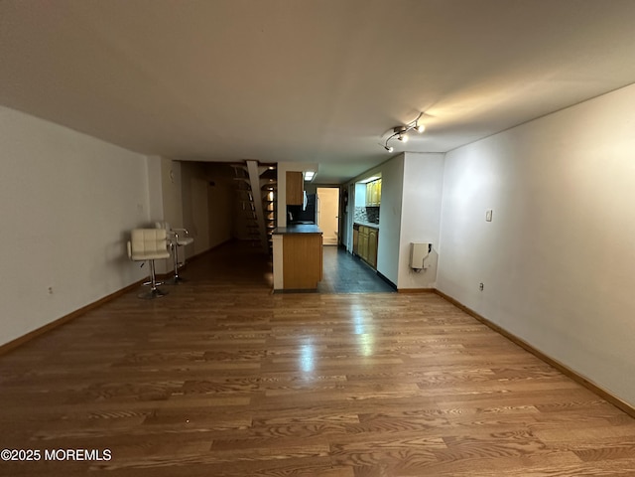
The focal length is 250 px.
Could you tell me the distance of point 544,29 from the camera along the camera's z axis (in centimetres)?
125

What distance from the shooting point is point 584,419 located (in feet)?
5.56

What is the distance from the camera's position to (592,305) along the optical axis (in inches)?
79.0

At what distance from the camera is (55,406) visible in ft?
5.65

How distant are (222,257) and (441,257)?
5307 mm

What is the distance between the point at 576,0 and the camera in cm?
108

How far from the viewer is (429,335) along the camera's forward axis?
281 centimetres

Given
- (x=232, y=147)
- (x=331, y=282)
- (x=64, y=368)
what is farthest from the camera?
(x=331, y=282)

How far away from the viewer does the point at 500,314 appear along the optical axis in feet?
9.53

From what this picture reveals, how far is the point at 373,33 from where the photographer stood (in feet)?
4.29

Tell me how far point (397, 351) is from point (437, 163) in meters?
3.03

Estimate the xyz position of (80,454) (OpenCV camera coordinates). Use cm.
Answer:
(-132, 120, 140)

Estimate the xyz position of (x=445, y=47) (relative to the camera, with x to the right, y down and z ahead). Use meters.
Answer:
(0.72, -1.07, 1.41)

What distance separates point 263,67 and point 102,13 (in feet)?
2.62

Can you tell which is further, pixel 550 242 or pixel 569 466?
pixel 550 242

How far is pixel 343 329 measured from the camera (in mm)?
2906

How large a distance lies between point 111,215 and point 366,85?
3.96 metres

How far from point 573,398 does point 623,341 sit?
1.79 ft

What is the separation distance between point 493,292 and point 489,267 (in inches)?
11.7

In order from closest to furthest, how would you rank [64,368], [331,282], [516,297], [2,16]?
[2,16] → [64,368] → [516,297] → [331,282]

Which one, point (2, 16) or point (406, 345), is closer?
point (2, 16)

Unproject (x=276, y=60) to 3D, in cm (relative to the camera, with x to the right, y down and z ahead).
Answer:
(-25, -110, 155)

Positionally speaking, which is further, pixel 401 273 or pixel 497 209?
pixel 401 273
